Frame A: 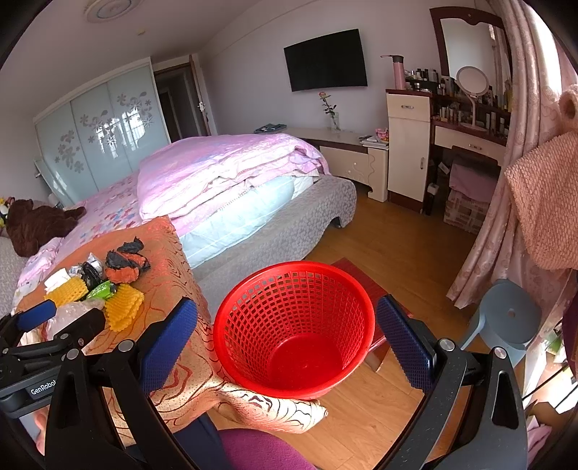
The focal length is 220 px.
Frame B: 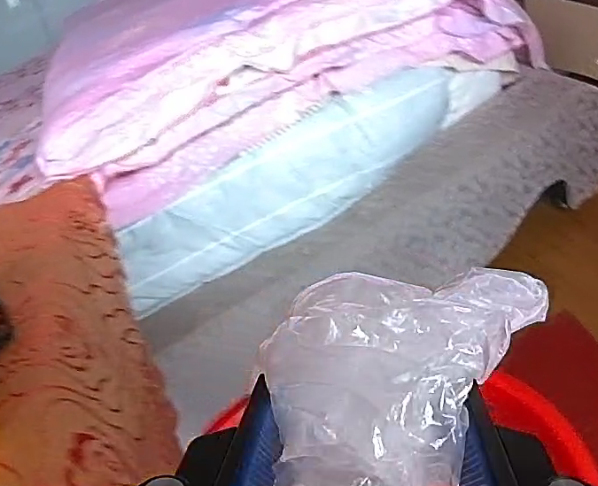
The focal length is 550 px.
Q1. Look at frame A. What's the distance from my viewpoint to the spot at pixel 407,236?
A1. About 114.4 cm

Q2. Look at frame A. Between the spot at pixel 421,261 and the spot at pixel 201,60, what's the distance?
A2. About 458.7 cm

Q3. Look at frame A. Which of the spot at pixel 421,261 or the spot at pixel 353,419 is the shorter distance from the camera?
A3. The spot at pixel 353,419

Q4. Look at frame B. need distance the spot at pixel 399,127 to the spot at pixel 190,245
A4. About 39.4 cm

